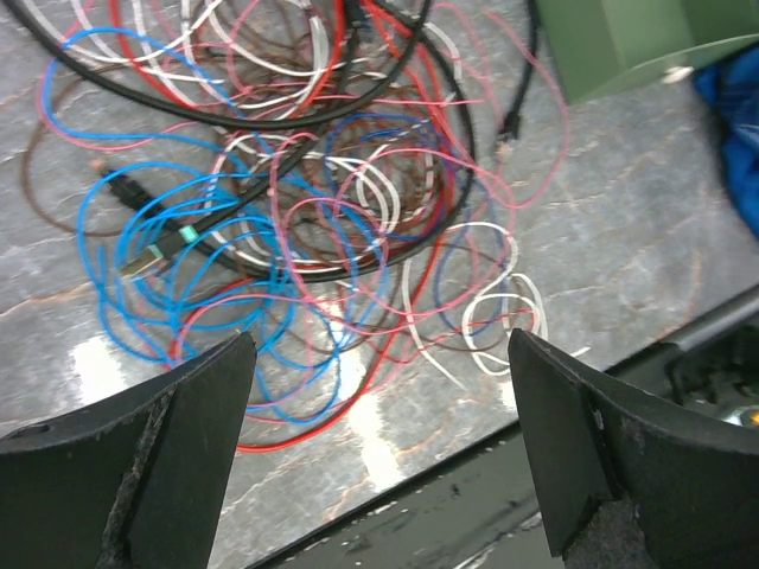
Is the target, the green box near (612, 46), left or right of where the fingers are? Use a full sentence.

With the gripper as reference, the green box near (612, 46) sits to the right.

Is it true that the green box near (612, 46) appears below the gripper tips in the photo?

No.

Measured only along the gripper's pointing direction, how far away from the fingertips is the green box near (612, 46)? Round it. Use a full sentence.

The remaining forward travel before the fingers are even with the green box near (612, 46) is 26 centimetres.

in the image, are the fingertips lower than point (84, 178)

Yes.

